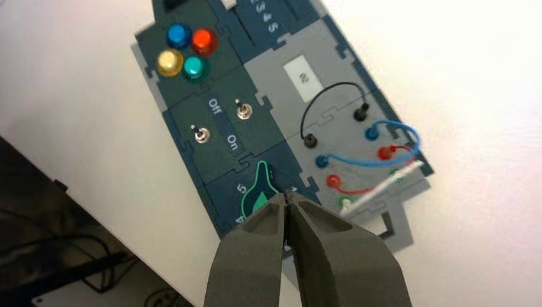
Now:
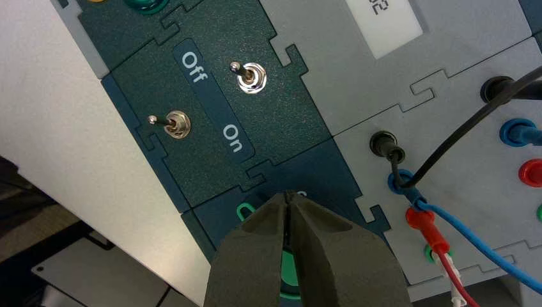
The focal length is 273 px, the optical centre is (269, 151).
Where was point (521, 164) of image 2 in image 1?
[376, 149]
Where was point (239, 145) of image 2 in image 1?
[236, 146]
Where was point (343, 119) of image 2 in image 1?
[290, 131]
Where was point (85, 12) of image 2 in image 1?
[161, 81]
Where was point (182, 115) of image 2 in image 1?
[206, 130]
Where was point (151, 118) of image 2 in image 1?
[192, 126]
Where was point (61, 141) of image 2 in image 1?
[107, 167]
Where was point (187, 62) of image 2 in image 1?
[211, 104]
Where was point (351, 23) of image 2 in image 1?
[292, 87]
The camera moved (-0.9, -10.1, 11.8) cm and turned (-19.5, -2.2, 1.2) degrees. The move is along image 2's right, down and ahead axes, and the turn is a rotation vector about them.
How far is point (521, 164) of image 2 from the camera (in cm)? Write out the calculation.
Same point in image 1: (376, 149)
Lens distortion: small
Corrected for the turn = (376, 149) rotated by (19.5, 2.2, -1.2) degrees = (395, 49)
Parallax in x = 395 - 521 = -126 px
Pixels from centre = 395 - 269 = 126 px
Depth = (focal length * move right - pixels from centre * move ahead) / parallax = (273 * (-0.9) - 126 * 11.8) / (-126) = (-245.7 - 1486.8) / (-126) = -1732.5 / (-126) = 13.8 cm
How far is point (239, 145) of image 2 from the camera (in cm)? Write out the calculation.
Same point in image 1: (236, 146)
Lens distortion: small
Corrected for the turn = (236, 146) rotated by (19.5, 2.2, -1.2) degrees = (244, 50)
Parallax in y = 50 - 145 = -95 px
Pixels from centre = 50 - 151 = -101 px
Depth = (focal length * move down - pixels from centre * move ahead) / parallax = (273 * (-10.1) - (-101) * 11.8) / (-95) = (-2757.3 - (-1191.8)) / (-95) = -1565.5 / (-95) = 16.5 cm
